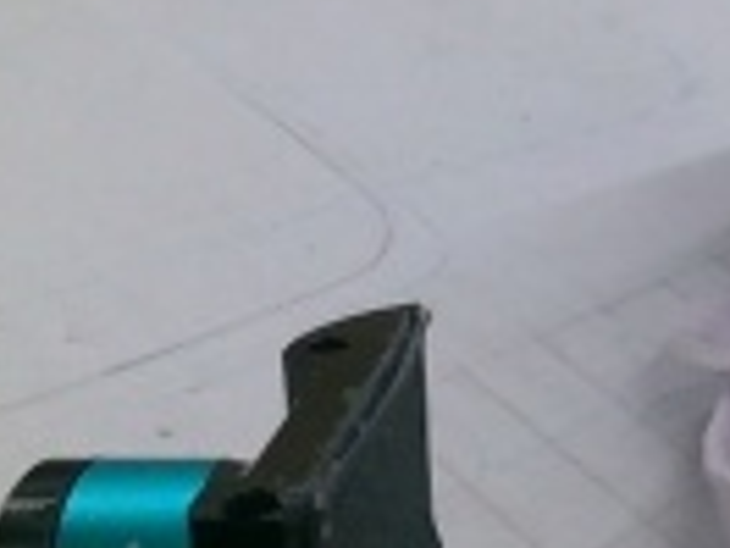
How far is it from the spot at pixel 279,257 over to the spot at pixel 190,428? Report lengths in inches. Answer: 2.2
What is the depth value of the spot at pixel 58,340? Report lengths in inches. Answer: 8.7
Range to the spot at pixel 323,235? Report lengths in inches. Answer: 10.2
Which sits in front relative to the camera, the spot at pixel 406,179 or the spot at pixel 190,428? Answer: spot at pixel 190,428
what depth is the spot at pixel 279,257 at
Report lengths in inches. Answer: 9.9
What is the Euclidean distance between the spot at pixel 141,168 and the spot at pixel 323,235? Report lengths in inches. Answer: 1.7
